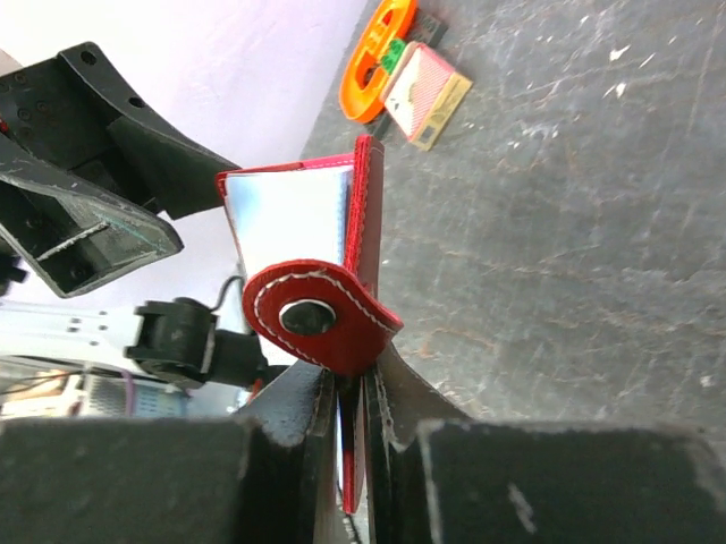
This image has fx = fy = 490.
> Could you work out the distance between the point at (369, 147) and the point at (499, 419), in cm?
19.9 centimeters.
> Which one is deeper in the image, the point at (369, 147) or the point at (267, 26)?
The point at (267, 26).
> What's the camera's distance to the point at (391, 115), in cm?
44.8 centimeters.
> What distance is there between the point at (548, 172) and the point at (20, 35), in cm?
69.5 centimeters.
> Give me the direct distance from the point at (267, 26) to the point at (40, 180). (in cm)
61.2 centimeters.
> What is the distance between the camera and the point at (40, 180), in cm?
20.0 centimeters.
